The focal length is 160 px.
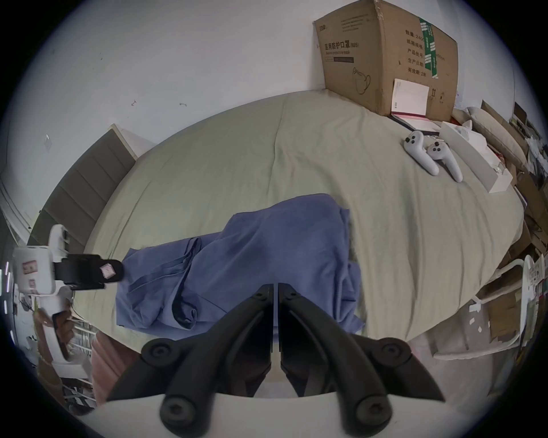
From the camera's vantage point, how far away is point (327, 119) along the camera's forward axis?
445 mm

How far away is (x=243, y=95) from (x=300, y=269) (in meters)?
1.077

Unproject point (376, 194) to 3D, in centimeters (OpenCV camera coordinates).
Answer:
(17.5, -4.3, 23.9)

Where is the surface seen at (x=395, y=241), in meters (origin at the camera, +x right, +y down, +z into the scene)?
(0.172, 0.031, 0.187)

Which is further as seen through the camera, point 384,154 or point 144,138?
point 144,138

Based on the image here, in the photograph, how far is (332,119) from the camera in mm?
445

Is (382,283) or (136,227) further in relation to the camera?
(136,227)

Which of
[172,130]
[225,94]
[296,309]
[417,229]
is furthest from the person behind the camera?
[172,130]

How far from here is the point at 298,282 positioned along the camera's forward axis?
6.14 inches

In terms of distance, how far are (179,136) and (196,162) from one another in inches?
21.25

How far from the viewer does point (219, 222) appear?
28.0cm

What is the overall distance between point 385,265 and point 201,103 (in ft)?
3.905

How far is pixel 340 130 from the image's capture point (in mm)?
391

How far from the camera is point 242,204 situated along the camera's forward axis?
0.294 m

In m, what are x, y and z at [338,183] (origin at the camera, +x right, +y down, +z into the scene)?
(0.116, -0.065, 0.271)

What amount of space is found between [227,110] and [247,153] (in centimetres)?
68.5

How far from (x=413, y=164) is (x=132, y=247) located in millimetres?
710

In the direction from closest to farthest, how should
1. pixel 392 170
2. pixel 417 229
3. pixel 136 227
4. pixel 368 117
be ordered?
pixel 417 229
pixel 392 170
pixel 136 227
pixel 368 117

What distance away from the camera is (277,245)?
19.0cm

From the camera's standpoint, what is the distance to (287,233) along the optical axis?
19.4cm

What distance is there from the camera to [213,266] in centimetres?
21.0

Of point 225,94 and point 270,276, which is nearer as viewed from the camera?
point 270,276

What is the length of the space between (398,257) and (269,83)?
109.4 cm
